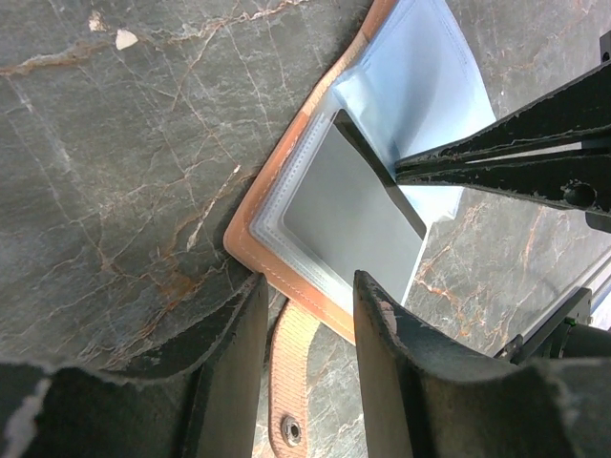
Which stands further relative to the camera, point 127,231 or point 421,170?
point 421,170

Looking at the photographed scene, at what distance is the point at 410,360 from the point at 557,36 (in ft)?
1.131

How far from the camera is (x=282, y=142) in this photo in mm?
150

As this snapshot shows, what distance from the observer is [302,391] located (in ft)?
0.558

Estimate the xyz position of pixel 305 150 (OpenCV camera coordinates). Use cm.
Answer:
(0.0, -2.9, 15.1)

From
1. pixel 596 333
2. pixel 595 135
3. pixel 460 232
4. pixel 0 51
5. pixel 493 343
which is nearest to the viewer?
pixel 0 51

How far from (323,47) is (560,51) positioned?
26.7 centimetres

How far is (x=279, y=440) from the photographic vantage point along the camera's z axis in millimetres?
162

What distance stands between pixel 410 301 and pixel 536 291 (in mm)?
199

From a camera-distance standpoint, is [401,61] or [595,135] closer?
[595,135]

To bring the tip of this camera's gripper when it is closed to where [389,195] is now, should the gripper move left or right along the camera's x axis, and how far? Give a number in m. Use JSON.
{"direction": "right", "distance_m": 0.037}

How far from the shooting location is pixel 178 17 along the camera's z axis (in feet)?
0.396

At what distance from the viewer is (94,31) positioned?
0.107 m

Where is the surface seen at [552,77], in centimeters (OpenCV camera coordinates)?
(19.4, -11.9, 31.8)

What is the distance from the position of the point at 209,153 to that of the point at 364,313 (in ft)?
0.229

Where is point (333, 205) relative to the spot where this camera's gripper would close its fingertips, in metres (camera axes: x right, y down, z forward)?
(0.010, -0.028, 0.013)

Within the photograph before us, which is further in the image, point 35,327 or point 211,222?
point 211,222

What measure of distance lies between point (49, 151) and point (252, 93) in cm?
6.5

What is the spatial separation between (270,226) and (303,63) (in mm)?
62

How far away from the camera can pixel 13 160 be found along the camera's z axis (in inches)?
3.92

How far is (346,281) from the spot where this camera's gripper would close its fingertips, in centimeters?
2.7

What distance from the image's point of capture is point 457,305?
262 mm

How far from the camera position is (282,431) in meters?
0.163

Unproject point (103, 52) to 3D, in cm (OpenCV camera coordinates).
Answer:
(-5.3, -4.6, 10.9)

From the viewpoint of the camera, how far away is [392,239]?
0.189 m

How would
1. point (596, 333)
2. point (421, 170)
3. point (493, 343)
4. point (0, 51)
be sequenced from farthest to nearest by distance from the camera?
point (596, 333)
point (493, 343)
point (421, 170)
point (0, 51)

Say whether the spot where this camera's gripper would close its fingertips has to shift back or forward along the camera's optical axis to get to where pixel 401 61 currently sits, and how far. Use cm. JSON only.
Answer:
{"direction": "forward", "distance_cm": 3.0}
